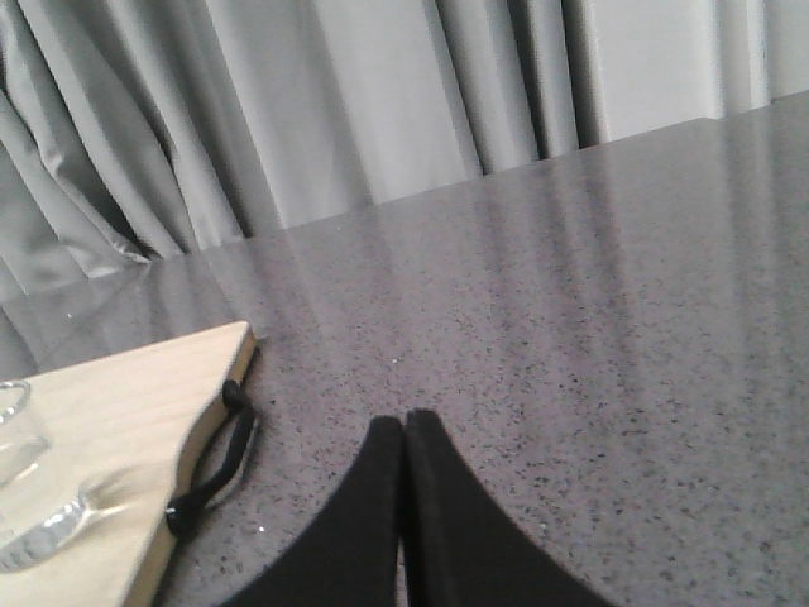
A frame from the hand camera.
> I'm aiming for the black handle located at (183, 511): left or right from here?
Left.
> How far away from the viewer does the black handle located at (183, 511) sit? Answer in centimetres. No need to be exact.
~26 cm.
> Wrist camera view: which way, up or down, to aim the gripper at the black handle located at (183, 511)?
Down.
